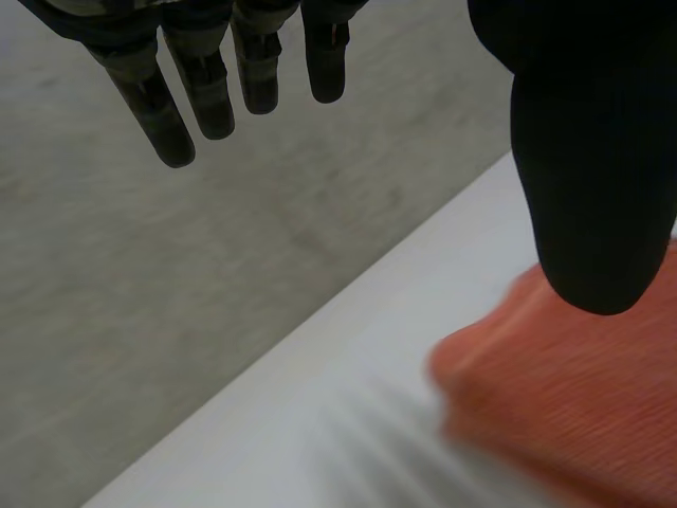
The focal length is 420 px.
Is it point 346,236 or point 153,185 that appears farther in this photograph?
point 346,236

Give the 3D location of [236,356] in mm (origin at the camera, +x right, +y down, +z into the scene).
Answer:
(-162, 155, 652)

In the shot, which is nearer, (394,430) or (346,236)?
(394,430)

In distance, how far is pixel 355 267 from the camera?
719mm

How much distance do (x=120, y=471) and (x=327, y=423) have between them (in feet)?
1.327

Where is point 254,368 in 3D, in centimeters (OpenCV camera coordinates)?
(-13.0, 17.0, 63.4)

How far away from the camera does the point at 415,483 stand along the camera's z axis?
0.269 m

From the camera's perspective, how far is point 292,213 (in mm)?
676

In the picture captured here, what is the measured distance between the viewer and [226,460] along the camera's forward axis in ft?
1.438

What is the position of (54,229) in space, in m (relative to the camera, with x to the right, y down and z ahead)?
(-0.387, -0.039, 0.559)

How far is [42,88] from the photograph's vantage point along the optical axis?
1.798ft

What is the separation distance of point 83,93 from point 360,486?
59.9 cm

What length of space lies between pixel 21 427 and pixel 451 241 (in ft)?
2.094

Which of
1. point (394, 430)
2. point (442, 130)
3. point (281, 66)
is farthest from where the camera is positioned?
point (442, 130)

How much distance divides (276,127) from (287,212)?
0.136 meters

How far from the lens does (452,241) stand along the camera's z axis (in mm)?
588

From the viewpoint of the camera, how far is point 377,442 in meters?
0.323

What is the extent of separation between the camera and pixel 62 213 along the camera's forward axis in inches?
22.12

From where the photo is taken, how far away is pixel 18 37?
0.537 m

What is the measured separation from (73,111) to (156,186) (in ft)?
0.465

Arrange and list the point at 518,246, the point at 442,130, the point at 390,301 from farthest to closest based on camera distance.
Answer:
the point at 442,130 > the point at 390,301 > the point at 518,246

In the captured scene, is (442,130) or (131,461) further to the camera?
(442,130)

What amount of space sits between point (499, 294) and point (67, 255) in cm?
55.5
